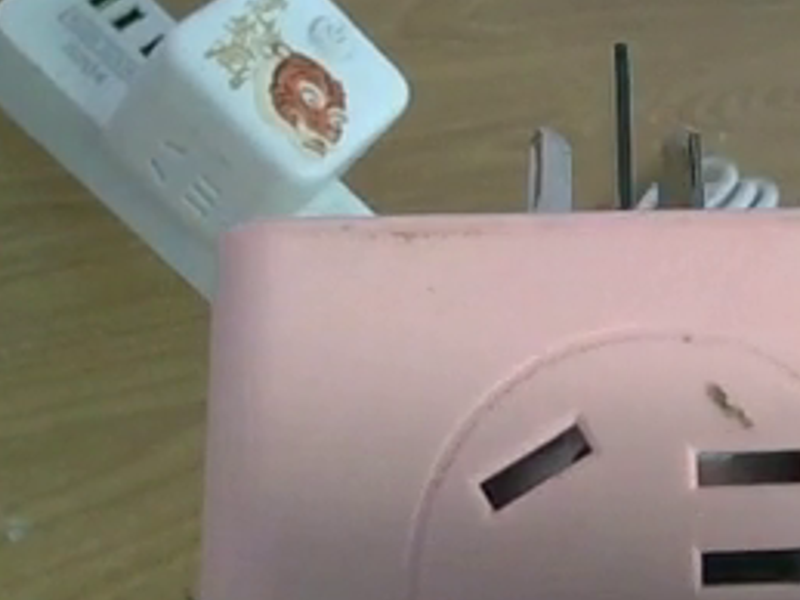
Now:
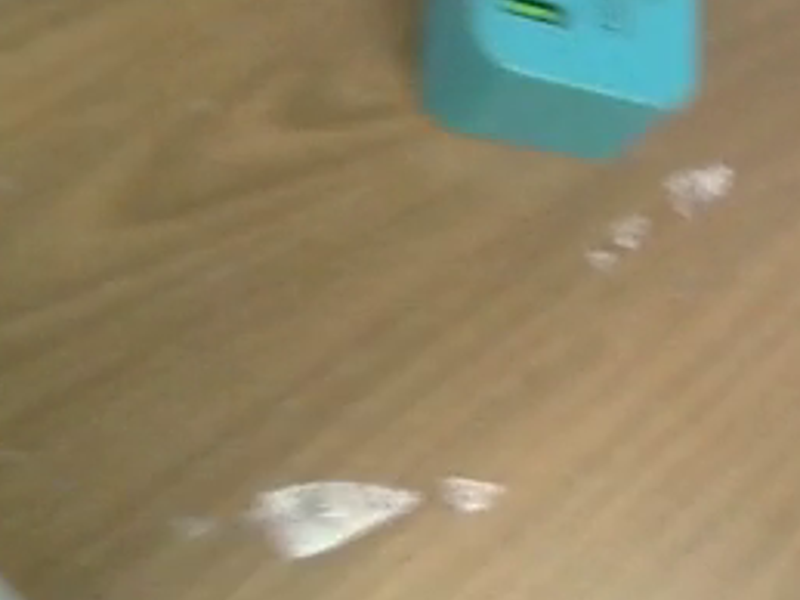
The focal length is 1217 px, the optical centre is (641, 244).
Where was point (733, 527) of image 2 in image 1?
out of view
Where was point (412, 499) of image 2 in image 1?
out of view
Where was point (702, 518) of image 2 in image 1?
out of view
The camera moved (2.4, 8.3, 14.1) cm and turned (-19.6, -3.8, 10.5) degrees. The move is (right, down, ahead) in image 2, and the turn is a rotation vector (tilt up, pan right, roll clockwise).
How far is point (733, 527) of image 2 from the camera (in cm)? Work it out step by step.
In image 1: out of view, so can't triangulate
Estimated depth: about 25.8 cm
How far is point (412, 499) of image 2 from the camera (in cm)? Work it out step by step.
In image 1: out of view, so can't triangulate
Estimated depth: about 22.7 cm
